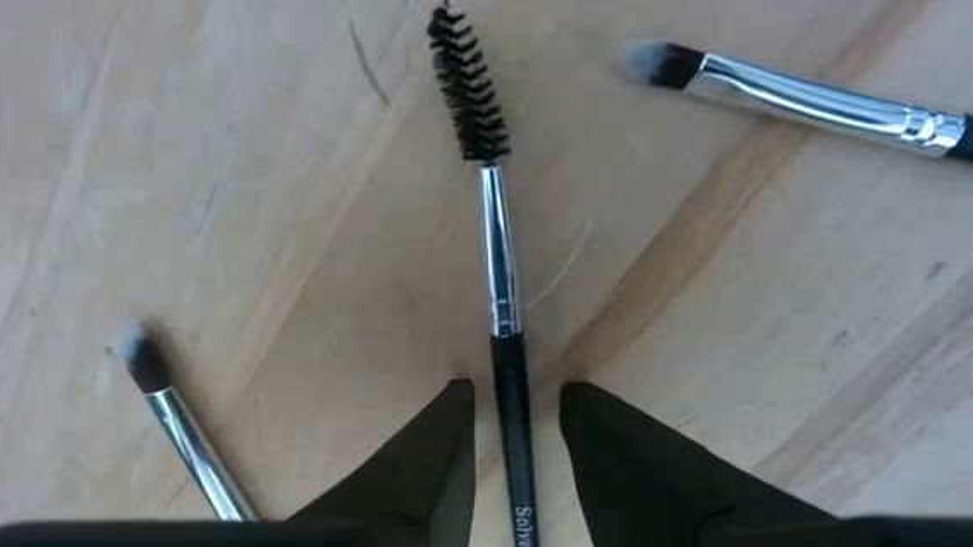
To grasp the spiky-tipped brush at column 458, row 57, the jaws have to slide left.
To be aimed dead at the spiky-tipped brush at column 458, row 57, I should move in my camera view up.
